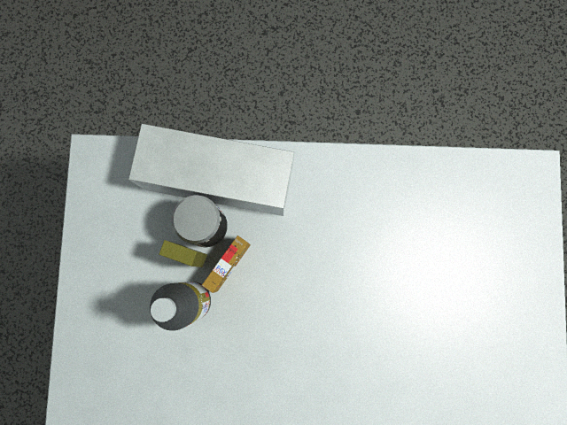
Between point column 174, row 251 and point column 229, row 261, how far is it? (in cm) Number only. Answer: 8.9
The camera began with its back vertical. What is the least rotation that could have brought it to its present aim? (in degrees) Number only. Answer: 83
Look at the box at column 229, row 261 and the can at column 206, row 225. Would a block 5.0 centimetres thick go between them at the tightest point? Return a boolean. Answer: False
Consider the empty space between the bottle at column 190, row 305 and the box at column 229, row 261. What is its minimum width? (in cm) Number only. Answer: 0.6
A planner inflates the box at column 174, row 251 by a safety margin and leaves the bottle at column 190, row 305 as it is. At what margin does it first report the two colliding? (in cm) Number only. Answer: 2.7
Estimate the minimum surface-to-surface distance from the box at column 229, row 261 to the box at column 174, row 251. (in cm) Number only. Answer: 2.4
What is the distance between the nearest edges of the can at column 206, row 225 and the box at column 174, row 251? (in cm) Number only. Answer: 0.8
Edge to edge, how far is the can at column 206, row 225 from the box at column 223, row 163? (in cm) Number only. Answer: 0.5
